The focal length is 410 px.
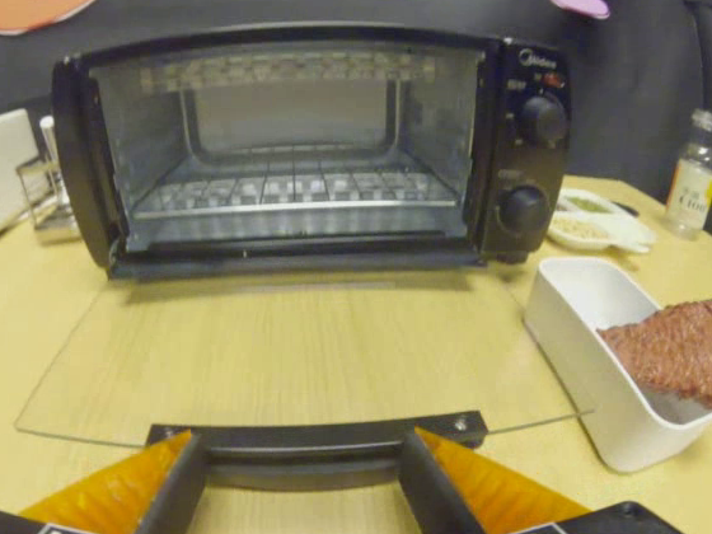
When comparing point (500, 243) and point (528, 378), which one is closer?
point (528, 378)

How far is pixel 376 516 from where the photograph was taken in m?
0.135

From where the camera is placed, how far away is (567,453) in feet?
0.542

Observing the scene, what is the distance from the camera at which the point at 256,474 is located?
13.9 cm

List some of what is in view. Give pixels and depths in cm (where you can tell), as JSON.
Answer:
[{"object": "dark handle bar", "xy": [318, 438], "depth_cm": 14.6}, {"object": "white rectangular tray", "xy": [585, 351], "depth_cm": 18.4}, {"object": "toaster oven", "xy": [312, 148], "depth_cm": 44.0}, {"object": "small white dish", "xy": [598, 220], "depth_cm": 38.6}, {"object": "small clear bottle", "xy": [693, 174]}]

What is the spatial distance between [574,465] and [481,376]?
0.264ft

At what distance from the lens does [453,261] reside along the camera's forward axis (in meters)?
0.285

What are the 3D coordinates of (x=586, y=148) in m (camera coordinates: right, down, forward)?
(0.472, -0.276, 0.694)

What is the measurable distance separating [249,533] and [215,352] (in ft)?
0.409

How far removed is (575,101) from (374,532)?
819mm

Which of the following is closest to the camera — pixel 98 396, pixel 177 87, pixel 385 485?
pixel 385 485

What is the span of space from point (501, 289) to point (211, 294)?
21.3 centimetres

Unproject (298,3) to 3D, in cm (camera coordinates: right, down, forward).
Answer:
(-6.9, -46.1, 48.9)

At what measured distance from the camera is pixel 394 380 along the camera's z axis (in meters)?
0.210

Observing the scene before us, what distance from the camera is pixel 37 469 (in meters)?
0.125

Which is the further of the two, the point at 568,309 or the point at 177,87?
the point at 177,87

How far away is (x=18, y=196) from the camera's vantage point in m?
0.395

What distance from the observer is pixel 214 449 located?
0.447 feet
